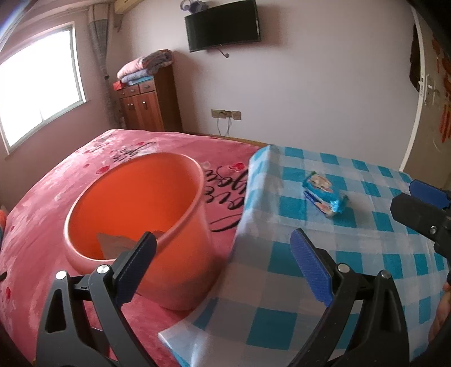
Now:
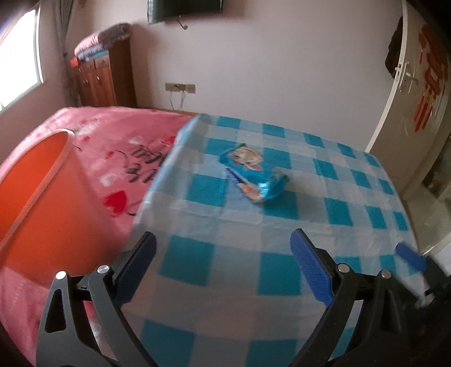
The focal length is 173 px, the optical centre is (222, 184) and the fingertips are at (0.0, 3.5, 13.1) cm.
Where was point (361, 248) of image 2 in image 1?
[400, 248]
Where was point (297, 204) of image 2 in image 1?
[355, 216]
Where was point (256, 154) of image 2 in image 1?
[326, 180]
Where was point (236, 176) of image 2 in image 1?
[313, 197]
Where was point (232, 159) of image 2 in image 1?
[311, 184]
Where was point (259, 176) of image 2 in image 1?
[331, 196]
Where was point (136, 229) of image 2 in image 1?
[243, 238]
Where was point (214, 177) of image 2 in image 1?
[295, 198]
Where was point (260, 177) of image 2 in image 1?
[332, 197]
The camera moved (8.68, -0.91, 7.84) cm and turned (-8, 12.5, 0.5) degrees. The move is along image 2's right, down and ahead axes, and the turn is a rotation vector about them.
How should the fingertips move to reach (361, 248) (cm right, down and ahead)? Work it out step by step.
Same point in image 1: (400, 248)
Lens distortion: too large to triangulate
Estimated depth ≈ 19.9 cm
Right of the camera ≈ 22.4 cm
Down from the camera ≈ 10.3 cm
Offset = (right, down, depth) - fingertips = (22.4, 10.3, 19.9) - (0.0, 3.5, 13.1) = (22.4, 6.8, 6.8) cm
Between the fingers? no
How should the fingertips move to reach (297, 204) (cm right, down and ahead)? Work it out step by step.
Same point in image 1: (355, 216)
Lens distortion: too large to triangulate
Estimated depth ≈ 25.2 cm
Right of the camera ≈ 11.7 cm
Down from the camera ≈ 3.1 cm
Offset = (right, down, depth) - fingertips = (11.7, 3.1, 25.2) - (0.0, 3.5, 13.1) = (11.7, -0.4, 12.1) cm
Between the fingers? no
